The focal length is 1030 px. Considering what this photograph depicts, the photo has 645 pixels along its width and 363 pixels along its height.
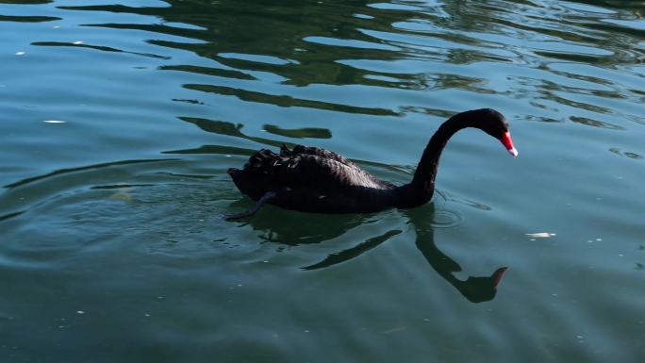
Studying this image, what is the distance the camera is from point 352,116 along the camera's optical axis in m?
9.33

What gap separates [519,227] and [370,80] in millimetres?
3934

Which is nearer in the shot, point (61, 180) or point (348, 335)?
point (348, 335)

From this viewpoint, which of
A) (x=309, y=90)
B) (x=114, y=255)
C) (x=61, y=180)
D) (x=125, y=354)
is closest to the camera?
(x=125, y=354)

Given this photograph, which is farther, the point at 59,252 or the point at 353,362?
the point at 59,252

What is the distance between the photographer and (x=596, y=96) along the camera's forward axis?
1048 cm

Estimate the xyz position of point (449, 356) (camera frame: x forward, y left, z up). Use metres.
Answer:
(5.20, -0.64, -0.89)

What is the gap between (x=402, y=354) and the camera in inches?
204

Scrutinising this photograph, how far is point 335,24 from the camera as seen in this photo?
13227 mm

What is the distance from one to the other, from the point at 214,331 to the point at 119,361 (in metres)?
0.56

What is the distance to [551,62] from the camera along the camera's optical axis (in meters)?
11.9

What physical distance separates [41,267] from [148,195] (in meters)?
1.27

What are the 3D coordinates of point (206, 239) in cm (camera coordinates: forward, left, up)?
(640, 72, -36)

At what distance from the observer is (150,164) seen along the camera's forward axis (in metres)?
7.66

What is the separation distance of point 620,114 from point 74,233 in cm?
569

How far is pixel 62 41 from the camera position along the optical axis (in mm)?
11594

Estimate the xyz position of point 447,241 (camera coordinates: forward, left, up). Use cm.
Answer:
(678, -83, -40)

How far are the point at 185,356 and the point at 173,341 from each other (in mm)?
174

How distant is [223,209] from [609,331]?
8.92 ft

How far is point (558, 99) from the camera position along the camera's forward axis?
33.9 ft

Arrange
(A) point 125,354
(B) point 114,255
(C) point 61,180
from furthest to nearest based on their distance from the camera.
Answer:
1. (C) point 61,180
2. (B) point 114,255
3. (A) point 125,354

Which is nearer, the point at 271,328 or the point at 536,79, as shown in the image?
the point at 271,328

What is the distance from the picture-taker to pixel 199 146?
8.26m
